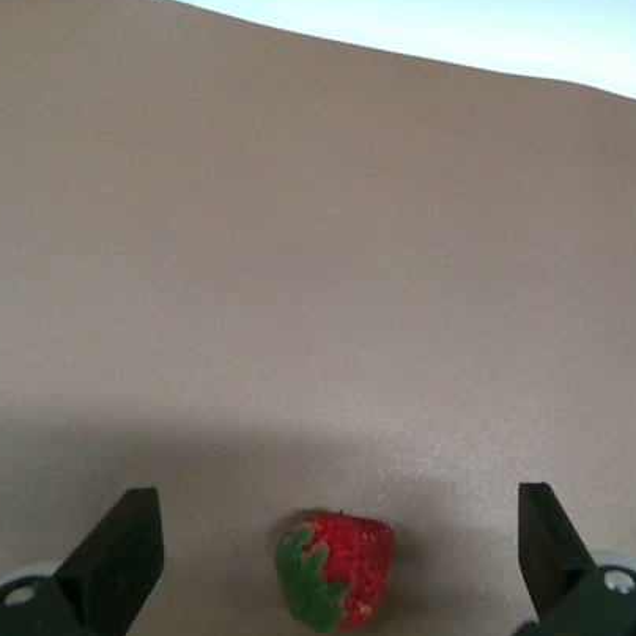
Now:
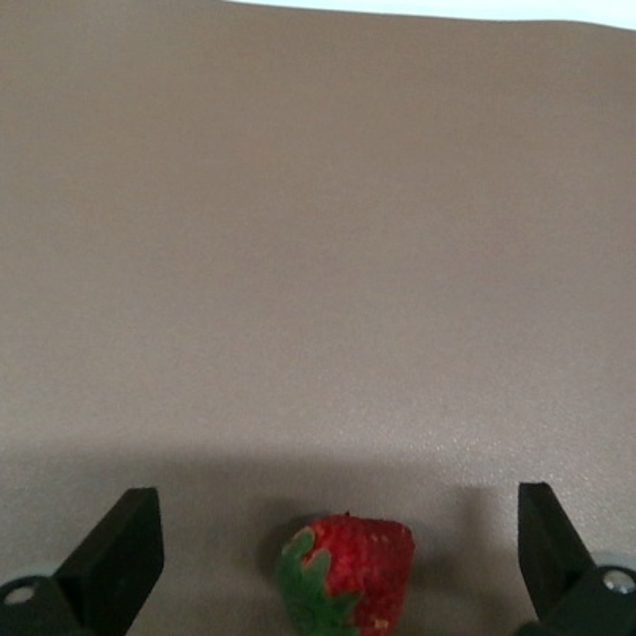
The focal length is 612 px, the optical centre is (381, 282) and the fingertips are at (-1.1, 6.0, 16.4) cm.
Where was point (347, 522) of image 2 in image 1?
[342, 520]
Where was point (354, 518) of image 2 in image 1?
[348, 517]
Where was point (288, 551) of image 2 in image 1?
[289, 542]
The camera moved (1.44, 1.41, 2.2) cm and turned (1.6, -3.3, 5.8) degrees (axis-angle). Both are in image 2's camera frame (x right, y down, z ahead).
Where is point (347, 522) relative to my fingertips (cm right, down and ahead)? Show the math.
In image 1: (342, 520)
Lens distortion: small
Without the rotation = (342, 520) rotated by (-1.6, 3.3, -5.8) degrees = (402, 541)
Disparity in x = 402 − 347 = 55 px
Pixels from centre = 402 − 381 = 21 px
Depth = (focal length × move right − pixels from centre × move ahead) / disparity = (612 × 1.44 − 21 × 2.2) / 55 = (881.28 − 46.2) / 55 = 835.08 / 55 = 15.2 cm
Right of the camera = (x − centre x) × depth / focal length = (347 − 381) × 15.2 / 612 = -0.8 cm
Down from the camera = (y − centre y) × depth / focal length = (522 − 282) × 15.2 / 612 = 6.0 cm
From the fingertips = (right, down, depth) − fingertips = (-0.8, 6.0, 15.2) − (-1.1, 6.0, 16.4) = (0.3, 0.0, -1.2) cm
Would the fingertips close on that exact spot? yes
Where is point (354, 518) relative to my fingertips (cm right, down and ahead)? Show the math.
In image 1: (348, 517)
Lens distortion: small
Without the rotation = (348, 517) rotated by (-1.6, 3.3, -5.8) degrees = (408, 537)
Disparity in x = 408 − 354 = 54 px
Pixels from centre = 408 − 381 = 27 px
Depth = (focal length × move right − pixels from centre × move ahead) / disparity = (612 × 1.44 − 27 × 2.2) / 54 = (881.28 − 59.4) / 54 = 821.88 / 54 = 15.2 cm
Right of the camera = (x − centre x) × depth / focal length = (354 − 381) × 15.2 / 612 = -0.7 cm
Down from the camera = (y − centre y) × depth / focal length = (518 − 282) × 15.2 / 612 = 5.9 cm
From the fingertips = (right, down, depth) − fingertips = (-0.7, 5.9, 15.2) − (-1.1, 6.0, 16.4) = (0.4, -0.1, -1.2) cm
Would the fingertips close on that exact spot? yes
